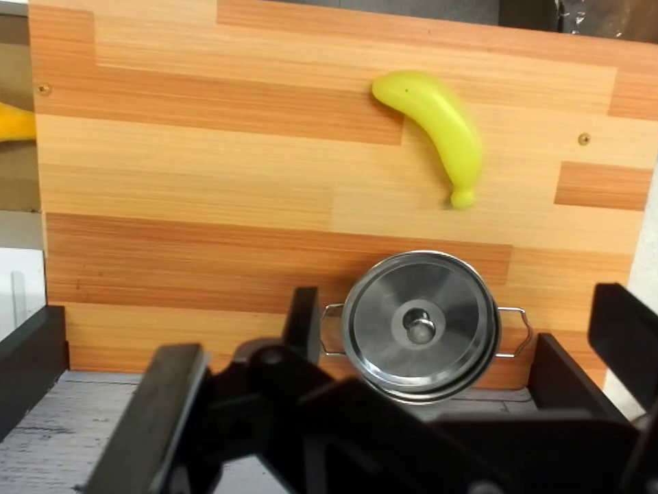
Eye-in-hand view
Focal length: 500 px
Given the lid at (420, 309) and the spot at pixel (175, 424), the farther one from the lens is the lid at (420, 309).
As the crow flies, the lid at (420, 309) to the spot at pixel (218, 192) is 0.154 metres.
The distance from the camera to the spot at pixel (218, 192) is 0.333 metres.
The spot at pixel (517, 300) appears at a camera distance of 0.350 metres.
